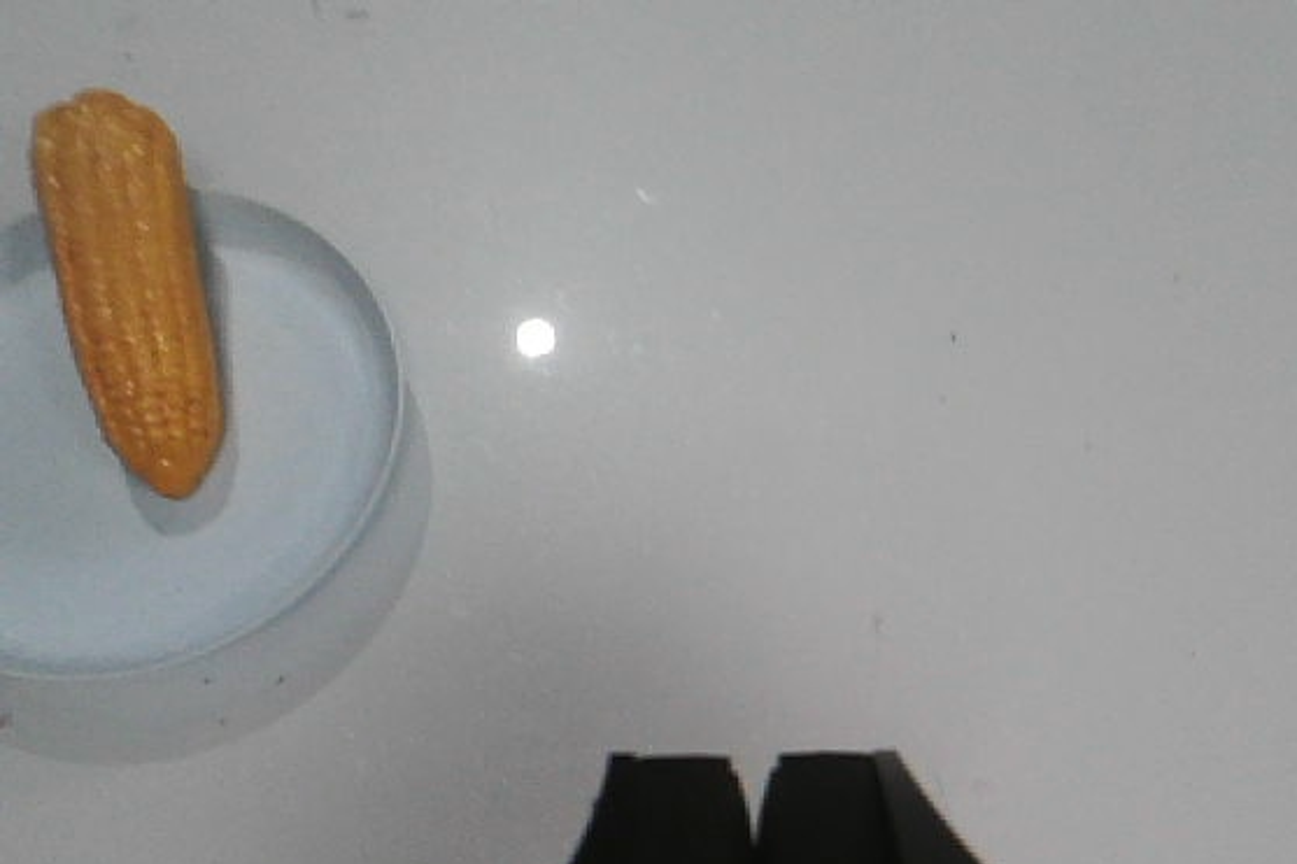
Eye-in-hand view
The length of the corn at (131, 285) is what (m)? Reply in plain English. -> In the real world, the longest dimension of the corn at (131, 285) is about 0.140 m.
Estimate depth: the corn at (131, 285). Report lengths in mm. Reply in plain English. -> The range from the camera to the corn at (131, 285) is 378 mm.
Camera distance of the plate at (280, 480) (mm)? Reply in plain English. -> From the viewpoint of this photo, the plate at (280, 480) is 405 mm away.
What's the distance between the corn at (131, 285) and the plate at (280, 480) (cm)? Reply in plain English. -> In the real scene, the corn at (131, 285) and the plate at (280, 480) are separated by 7.8 cm, point to point.
